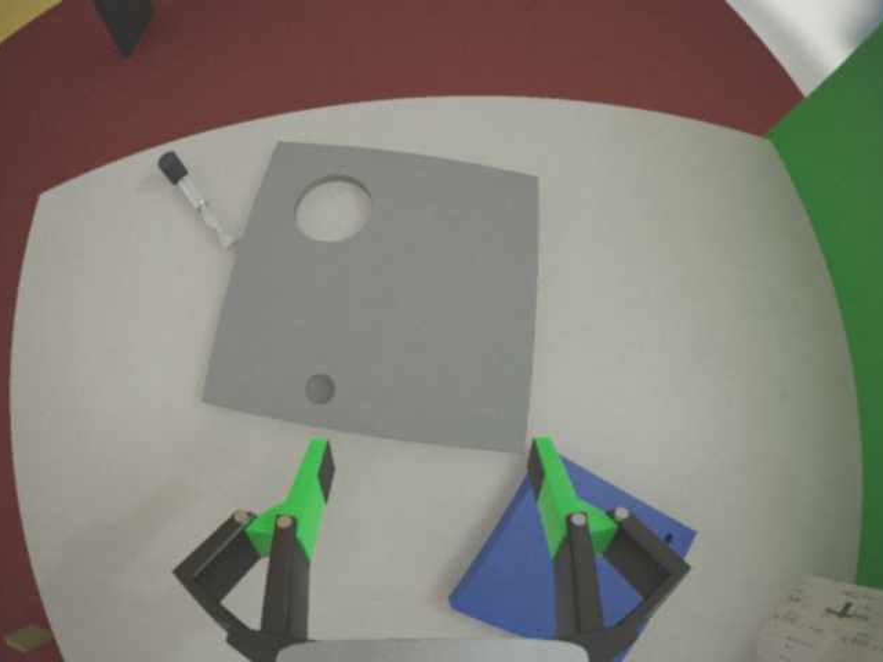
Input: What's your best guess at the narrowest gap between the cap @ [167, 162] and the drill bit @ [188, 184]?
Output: 5 millimeters
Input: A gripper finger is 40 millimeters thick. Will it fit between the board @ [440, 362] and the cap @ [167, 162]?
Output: Yep
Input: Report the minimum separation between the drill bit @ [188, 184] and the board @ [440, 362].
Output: 4 millimeters
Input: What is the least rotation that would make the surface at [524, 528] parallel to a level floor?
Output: 0°
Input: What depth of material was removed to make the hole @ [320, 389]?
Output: 7 millimeters
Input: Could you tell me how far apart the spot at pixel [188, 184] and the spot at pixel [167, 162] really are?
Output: 25 millimeters
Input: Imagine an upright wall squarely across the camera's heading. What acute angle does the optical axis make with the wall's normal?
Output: 75°
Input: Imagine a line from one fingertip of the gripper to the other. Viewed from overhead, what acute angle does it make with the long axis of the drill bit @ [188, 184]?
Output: 47°
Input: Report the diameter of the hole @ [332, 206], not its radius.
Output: 52 millimeters
